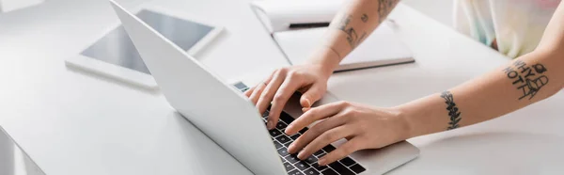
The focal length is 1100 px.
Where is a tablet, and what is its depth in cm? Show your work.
Pixel: (128, 56)
Edges: (68, 64), (222, 28)
Apparent size = √((222 - 68)² + (64 - 28)²) = 158 px
Actual size ≈ 23.0 cm
Distance = focal length · actual size / apparent size = 1100 · 23.0 / 158 = 160.1 cm
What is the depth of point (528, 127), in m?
1.466
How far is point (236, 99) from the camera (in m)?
1.189
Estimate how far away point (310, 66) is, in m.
1.539
